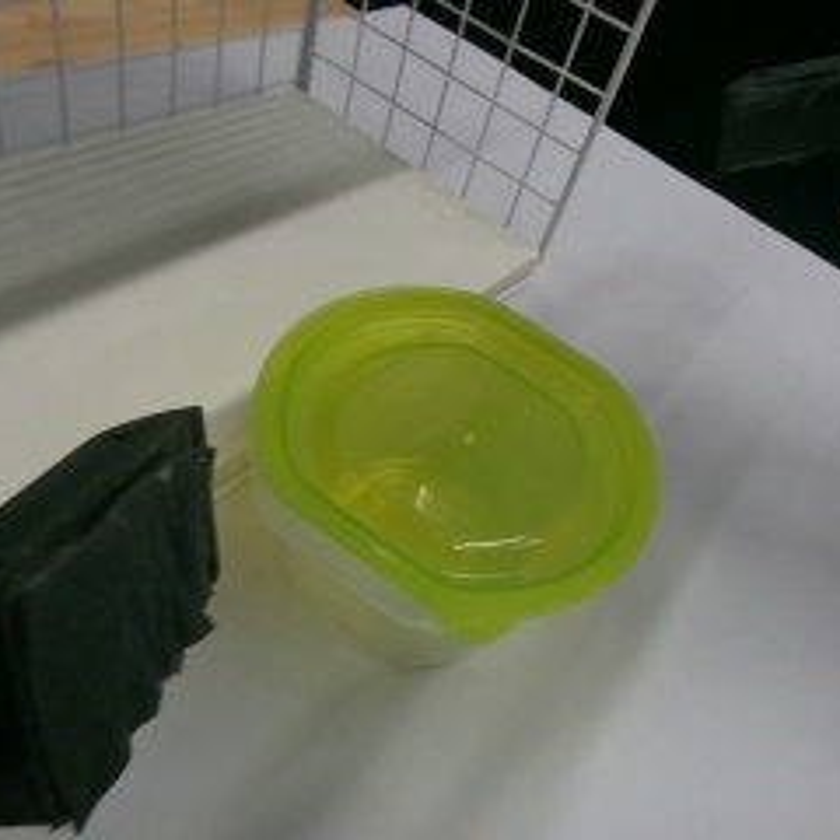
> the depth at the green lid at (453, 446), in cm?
Roughly 20.0cm from the viewpoint.
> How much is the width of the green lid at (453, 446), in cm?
10.2cm or so.
